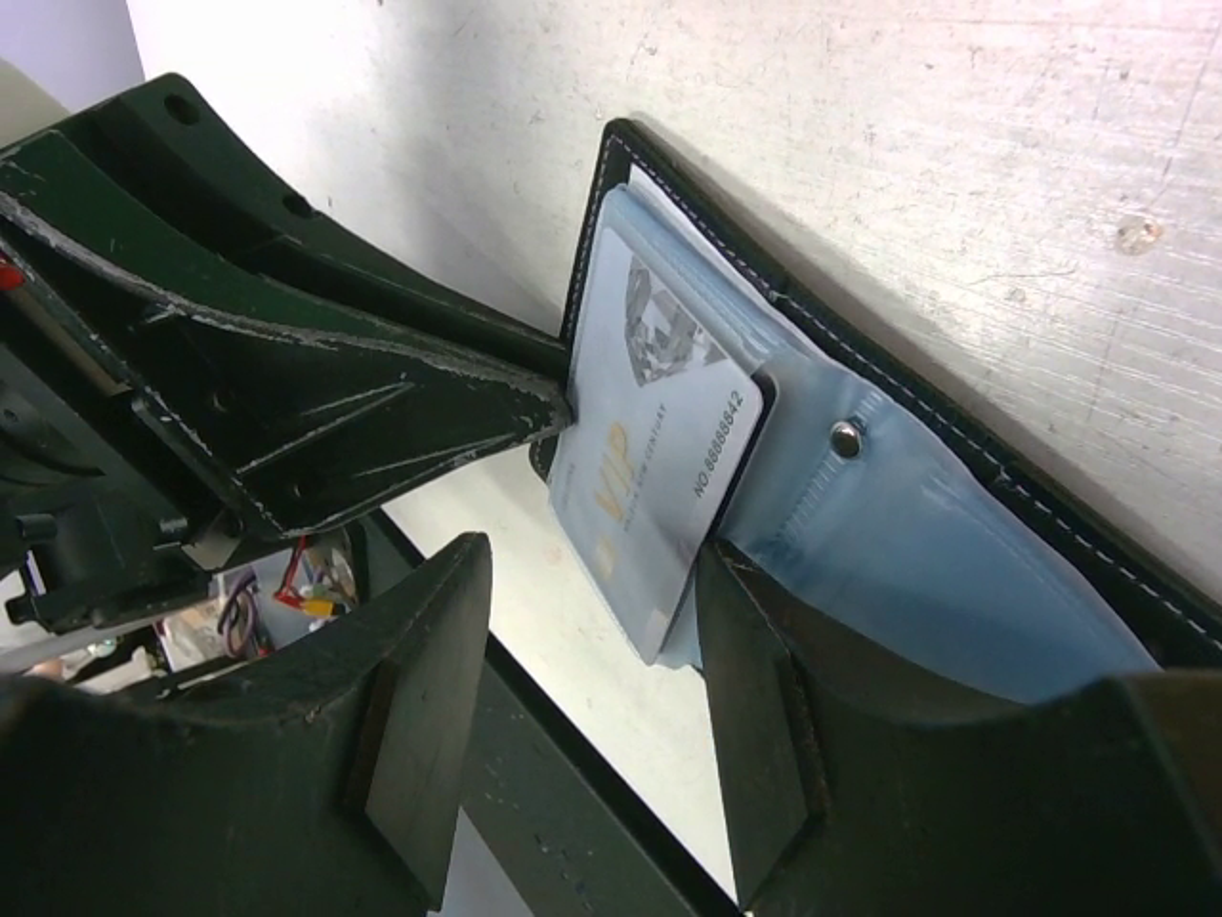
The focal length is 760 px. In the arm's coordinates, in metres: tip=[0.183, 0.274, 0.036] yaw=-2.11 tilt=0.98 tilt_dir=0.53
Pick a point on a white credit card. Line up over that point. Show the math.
White credit card: at (669, 409)
Spot straight below the gripper: (654, 524)
Offset right in the picture ≈ 0.003 m
Offset up in the picture ≈ 0.028 m
Picture right, in the arm's axes = (cos(yaw), sin(yaw)) = (cos(-2.11), sin(-2.11)) = (-0.513, -0.858)
Picture up, in the arm's axes = (-sin(yaw), cos(yaw)) = (0.858, -0.513)
Move = offset right × picture right + offset up × picture up = 0.003 × (-0.513, -0.858) + 0.028 × (0.858, -0.513) = (0.022, -0.017) m
Goal = tip + move = (0.183, 0.274) + (0.022, -0.017) = (0.205, 0.257) m
Length of the move = √(0.022² + (-0.017)²) = 0.028 m
Lined up already (within 0.02 m)? 0.028 ≥ 0.02, so no
